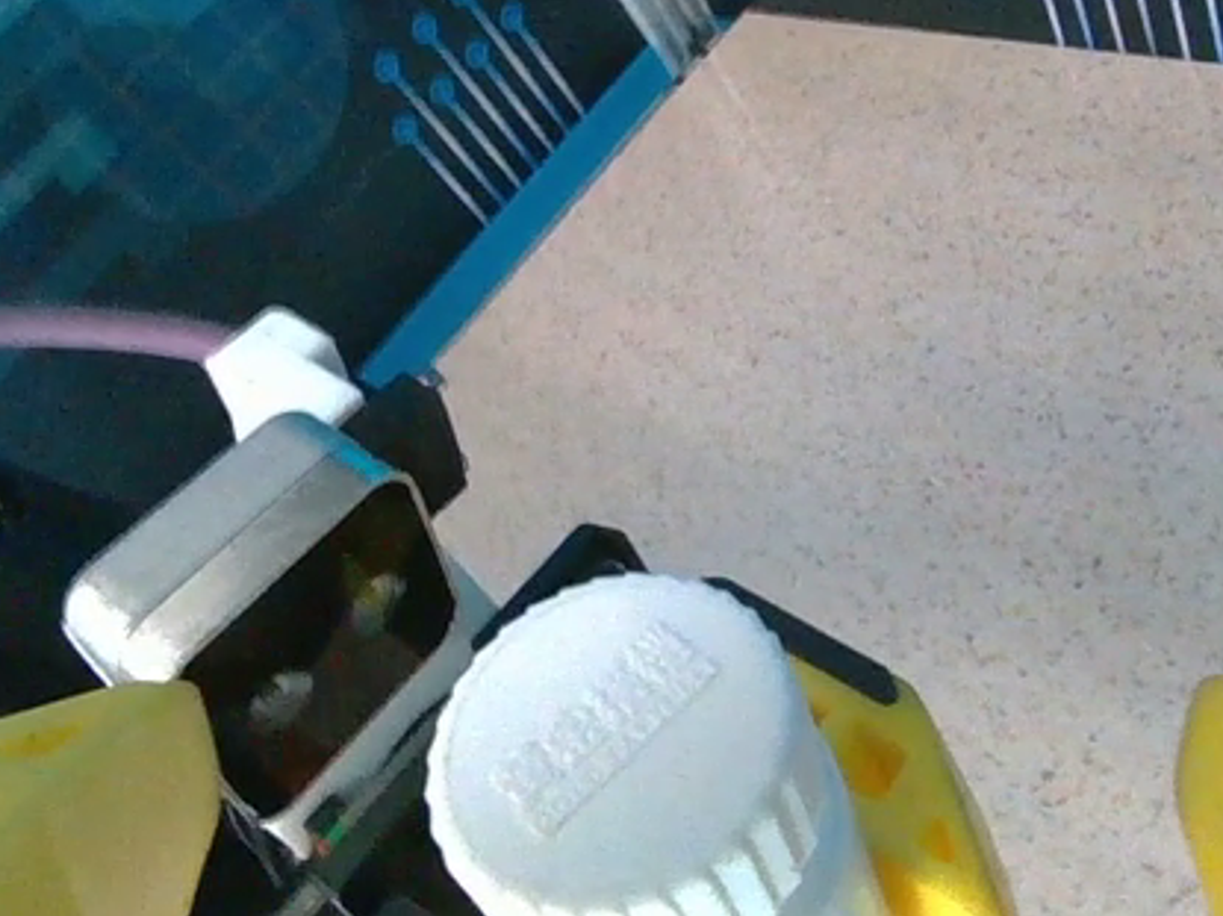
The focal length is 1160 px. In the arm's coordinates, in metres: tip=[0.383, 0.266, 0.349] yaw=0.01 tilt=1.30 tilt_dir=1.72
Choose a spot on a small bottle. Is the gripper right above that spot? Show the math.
Small bottle: pixel (643, 814)
Where the gripper would land: (799, 833)
Gap right in the image ≈ -0.013 m
Gap up in the image ≈ 0.002 m
Image right, in the arm's axes = (cos(yaw), sin(yaw)) = (cos(0.01), sin(0.01)) = (1.000, 0.010)
Image up, in the arm's axes = (-sin(yaw), cos(yaw)) = (-0.010, 1.000)
Move = gap right * image right + gap up * image up = -0.013 * (1.000, 0.010) + 0.002 * (-0.010, 1.000) = (-0.013, 0.002) m
New position = tip + move = (0.383, 0.266) + (-0.013, 0.002) = (0.370, 0.268) m
Length of the move = sqrt((-0.013)^2 + 0.002^2) = 0.013 m
Lined up (within 0.02 m)? 0.013 < 0.02, so yes
